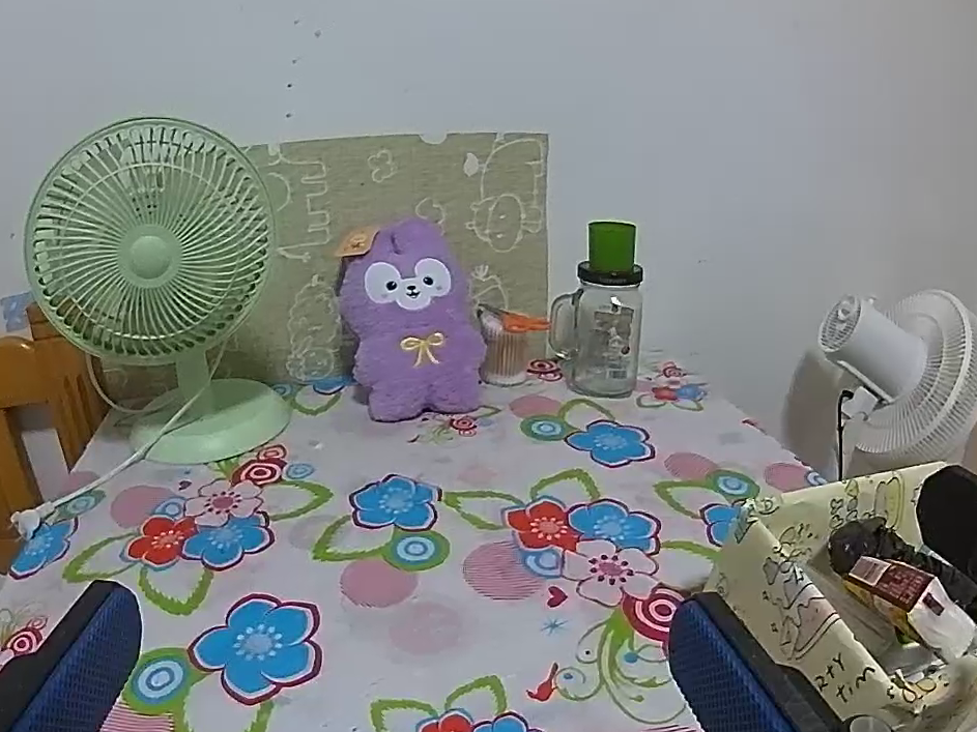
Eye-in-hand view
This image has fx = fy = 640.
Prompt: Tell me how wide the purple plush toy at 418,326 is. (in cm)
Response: About 12.5 centimeters

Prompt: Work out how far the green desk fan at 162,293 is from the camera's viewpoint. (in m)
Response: About 0.491 meters

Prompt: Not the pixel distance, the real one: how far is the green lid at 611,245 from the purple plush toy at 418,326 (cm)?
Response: About 22.1 centimeters

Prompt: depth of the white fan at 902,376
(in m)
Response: About 0.689 meters

